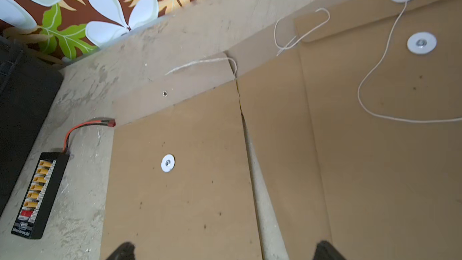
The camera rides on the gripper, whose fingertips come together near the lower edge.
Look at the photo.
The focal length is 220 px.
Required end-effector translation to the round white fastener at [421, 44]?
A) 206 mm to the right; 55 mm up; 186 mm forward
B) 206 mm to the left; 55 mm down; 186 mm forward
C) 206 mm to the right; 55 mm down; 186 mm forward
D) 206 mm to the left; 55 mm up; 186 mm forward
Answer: A
